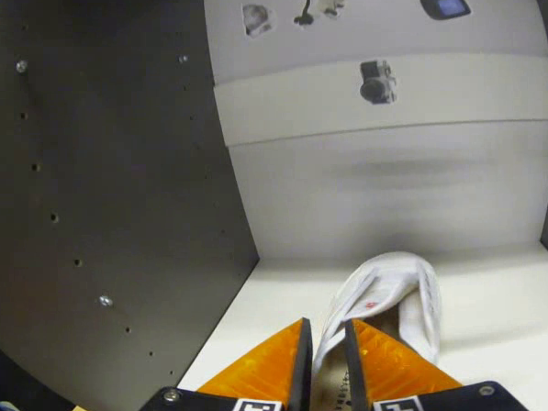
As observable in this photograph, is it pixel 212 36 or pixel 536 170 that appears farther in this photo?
pixel 212 36

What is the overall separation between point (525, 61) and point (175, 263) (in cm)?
36.8

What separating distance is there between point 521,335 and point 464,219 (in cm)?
14.8

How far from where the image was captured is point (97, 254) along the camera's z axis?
160 mm

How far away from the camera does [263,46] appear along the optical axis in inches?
9.98

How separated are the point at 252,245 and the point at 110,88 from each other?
9.52 inches

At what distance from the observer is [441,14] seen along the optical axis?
185 millimetres

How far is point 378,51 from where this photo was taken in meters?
0.222

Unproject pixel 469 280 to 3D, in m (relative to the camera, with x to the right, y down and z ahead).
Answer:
(0.181, 0.084, 0.233)

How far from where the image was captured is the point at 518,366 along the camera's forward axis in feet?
0.410

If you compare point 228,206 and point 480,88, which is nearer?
point 480,88

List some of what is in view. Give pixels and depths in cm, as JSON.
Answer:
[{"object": "shoe cabinet", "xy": [83, 159], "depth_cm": 15.4}]

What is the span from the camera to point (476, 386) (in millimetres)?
59

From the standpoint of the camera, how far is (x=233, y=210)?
0.315 meters

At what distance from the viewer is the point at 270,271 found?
1.105 ft

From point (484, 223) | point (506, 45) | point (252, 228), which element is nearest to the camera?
point (506, 45)

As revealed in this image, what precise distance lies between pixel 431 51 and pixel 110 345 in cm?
35.6

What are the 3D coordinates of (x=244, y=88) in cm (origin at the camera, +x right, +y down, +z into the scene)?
(-3.3, -13.1, 27.6)
